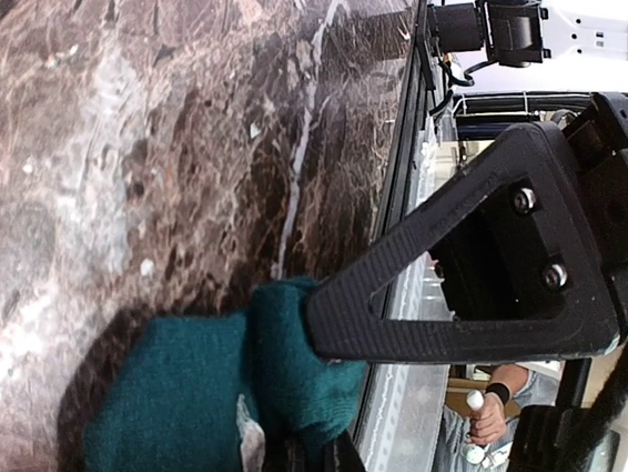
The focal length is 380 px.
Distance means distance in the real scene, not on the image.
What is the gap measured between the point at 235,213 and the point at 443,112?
1.463ft

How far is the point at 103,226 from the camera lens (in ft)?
0.183

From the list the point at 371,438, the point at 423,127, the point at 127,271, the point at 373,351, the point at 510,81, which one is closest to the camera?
the point at 127,271

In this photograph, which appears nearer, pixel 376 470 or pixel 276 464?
pixel 276 464

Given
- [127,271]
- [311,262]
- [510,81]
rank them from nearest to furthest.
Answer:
[127,271]
[311,262]
[510,81]

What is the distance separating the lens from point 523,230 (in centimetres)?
9.9

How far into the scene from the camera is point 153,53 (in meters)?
0.063

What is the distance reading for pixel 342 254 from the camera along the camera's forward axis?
151mm

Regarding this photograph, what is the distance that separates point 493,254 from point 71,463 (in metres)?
0.128

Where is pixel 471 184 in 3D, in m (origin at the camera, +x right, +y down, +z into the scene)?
(0.041, -0.013, 0.094)

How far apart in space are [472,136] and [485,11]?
0.404m

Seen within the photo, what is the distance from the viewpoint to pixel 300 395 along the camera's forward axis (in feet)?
0.254

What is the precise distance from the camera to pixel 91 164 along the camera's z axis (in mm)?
53

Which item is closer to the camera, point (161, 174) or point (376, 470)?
point (161, 174)

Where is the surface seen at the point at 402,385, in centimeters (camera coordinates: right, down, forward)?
(6.2, 10.4, 24.7)

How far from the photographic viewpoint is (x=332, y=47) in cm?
14.4

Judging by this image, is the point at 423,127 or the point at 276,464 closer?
the point at 276,464

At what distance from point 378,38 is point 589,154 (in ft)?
0.520

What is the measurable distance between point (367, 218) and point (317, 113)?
66 millimetres

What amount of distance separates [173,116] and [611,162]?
0.360 feet

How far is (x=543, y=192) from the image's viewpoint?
0.089m

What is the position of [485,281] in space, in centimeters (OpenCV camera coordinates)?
(5.8, 1.5, 12.0)

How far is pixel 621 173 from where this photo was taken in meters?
0.079
